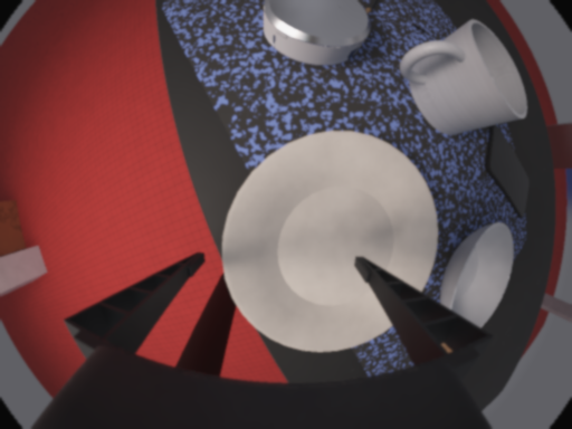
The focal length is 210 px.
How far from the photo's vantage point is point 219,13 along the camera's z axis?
12.6 centimetres

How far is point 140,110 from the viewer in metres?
0.660

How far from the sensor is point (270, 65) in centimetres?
13.8

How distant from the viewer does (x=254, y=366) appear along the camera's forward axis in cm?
82.5

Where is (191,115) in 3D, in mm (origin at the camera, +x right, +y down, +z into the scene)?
(-73, -76, 139)

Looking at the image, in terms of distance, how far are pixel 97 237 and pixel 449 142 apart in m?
1.178

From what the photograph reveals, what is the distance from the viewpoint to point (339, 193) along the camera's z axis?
0.149 meters

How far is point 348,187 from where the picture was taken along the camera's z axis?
5.87 inches

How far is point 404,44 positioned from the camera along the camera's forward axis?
0.143m

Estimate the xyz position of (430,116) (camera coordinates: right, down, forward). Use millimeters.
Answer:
(132, -89, 146)

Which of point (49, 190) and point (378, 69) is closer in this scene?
point (378, 69)

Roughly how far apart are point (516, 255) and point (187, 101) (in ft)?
1.605

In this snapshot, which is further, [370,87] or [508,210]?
[508,210]

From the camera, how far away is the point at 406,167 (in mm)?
136

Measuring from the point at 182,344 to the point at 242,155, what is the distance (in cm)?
102.6

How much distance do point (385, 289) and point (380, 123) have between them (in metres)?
0.130

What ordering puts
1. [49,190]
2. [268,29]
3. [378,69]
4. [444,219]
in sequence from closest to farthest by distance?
[268,29]
[378,69]
[444,219]
[49,190]
